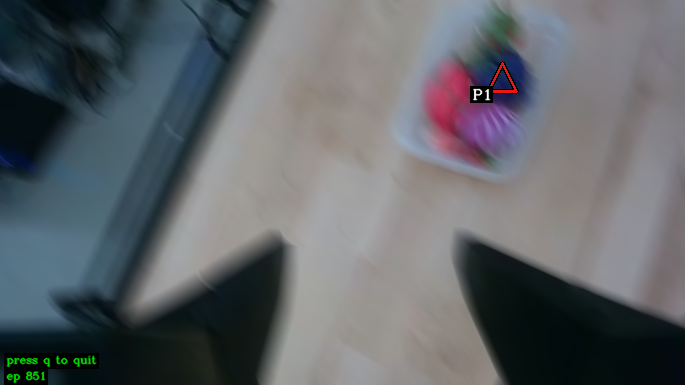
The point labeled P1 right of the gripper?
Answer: yes
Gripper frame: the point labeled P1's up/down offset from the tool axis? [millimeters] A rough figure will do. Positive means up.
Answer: 49
